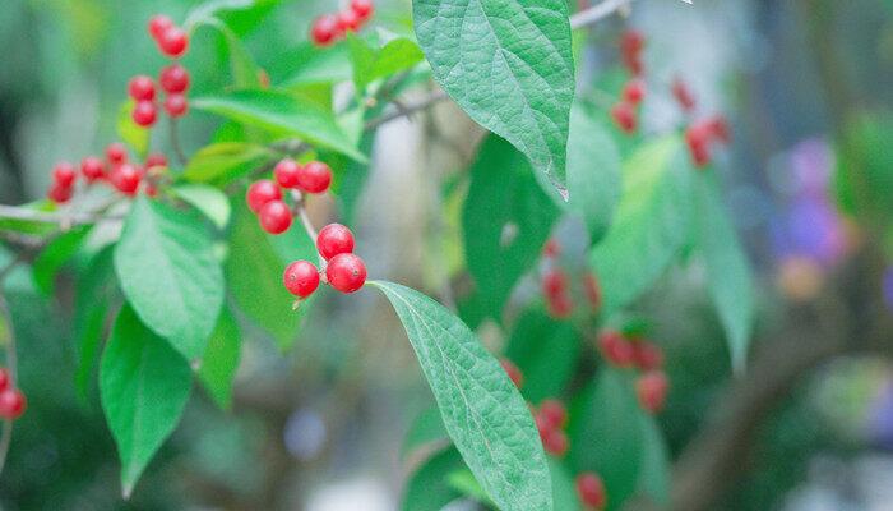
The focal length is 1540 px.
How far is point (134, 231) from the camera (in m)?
0.301
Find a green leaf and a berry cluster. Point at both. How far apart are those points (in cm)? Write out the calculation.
Green leaf: pixel (726, 268), depth ≈ 38.3 cm
Berry cluster: pixel (109, 174), depth ≈ 34.6 cm
Difference across the image ≈ 14.7 cm
Depth difference = 38.3 - 34.6 = 3.7 cm
Distance = √(difference across the image² + depth difference²) = √(14.7² + 3.7²) = 15.2 cm
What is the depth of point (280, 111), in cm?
30.5
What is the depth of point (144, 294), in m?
0.293
